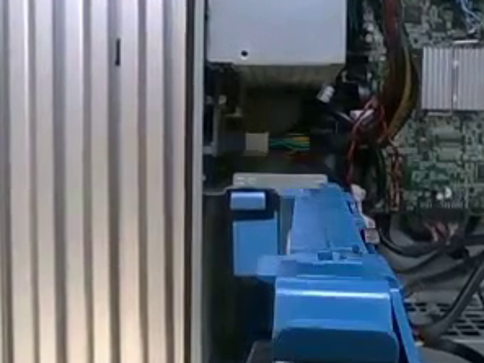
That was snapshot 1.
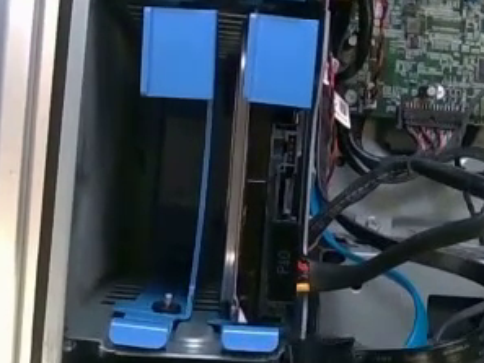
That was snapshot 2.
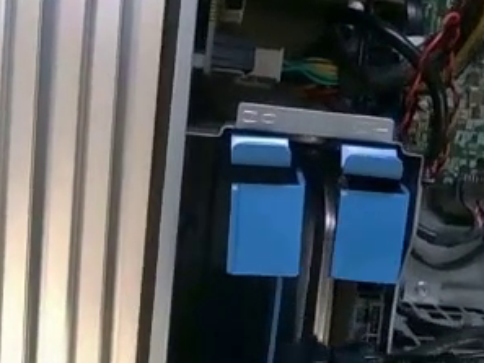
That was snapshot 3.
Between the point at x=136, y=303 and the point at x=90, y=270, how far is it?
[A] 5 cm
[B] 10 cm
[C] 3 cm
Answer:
[C]
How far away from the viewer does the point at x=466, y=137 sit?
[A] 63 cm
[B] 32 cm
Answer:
[B]
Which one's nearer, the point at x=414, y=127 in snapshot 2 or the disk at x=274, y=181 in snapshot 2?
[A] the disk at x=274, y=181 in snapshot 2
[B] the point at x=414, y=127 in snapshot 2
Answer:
[A]
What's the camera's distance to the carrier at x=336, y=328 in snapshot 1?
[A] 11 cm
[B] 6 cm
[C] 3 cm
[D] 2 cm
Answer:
[A]
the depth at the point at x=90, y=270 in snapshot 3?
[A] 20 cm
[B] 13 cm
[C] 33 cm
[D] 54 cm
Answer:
[C]
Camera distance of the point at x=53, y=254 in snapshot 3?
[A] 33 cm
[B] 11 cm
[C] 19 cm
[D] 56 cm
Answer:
[A]
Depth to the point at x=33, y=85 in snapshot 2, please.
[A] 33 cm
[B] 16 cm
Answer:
[A]
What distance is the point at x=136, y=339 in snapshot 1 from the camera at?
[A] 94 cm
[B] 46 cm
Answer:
[B]
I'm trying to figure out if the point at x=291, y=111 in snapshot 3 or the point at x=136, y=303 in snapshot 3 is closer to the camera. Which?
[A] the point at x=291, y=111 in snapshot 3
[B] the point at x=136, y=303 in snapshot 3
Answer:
[A]
